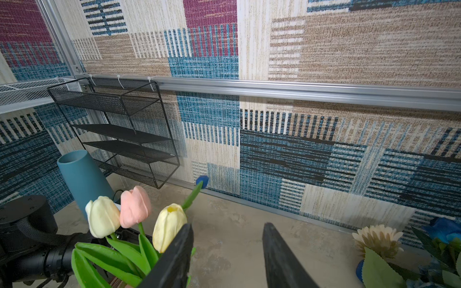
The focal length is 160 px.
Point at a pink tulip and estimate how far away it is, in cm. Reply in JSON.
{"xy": [135, 202], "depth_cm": 19.8}
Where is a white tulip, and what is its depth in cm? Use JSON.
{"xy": [172, 219], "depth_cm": 16.2}
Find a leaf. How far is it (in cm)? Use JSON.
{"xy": [380, 276], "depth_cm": 32.1}
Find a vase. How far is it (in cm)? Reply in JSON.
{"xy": [85, 180], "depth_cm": 47.1}
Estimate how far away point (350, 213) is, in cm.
47.9
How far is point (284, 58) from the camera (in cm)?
36.5
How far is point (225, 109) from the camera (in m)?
0.484
